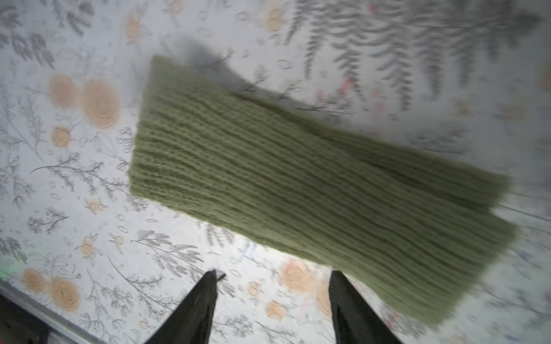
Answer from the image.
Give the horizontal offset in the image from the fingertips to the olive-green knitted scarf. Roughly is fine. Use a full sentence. Measured sideways from the fingers, the position of the olive-green knitted scarf is 6 cm right.
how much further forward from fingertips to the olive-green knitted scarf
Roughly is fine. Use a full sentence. Along the tool axis, the olive-green knitted scarf sits beyond the tool tip by 4 cm.
